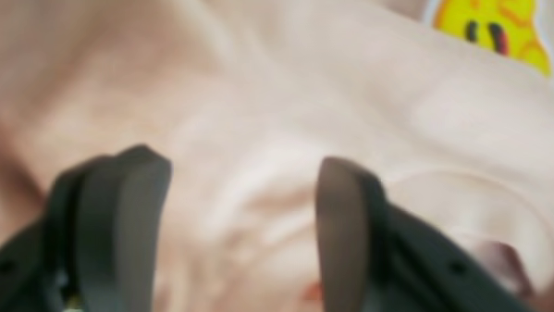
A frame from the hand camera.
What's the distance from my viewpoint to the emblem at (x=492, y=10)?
0.237 m

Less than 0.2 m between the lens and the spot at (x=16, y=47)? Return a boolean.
true

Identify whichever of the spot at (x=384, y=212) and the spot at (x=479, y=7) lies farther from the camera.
the spot at (x=479, y=7)

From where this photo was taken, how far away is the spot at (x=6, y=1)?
0.143 m

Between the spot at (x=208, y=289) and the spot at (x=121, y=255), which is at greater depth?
the spot at (x=208, y=289)

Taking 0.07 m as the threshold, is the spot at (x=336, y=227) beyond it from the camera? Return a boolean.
true

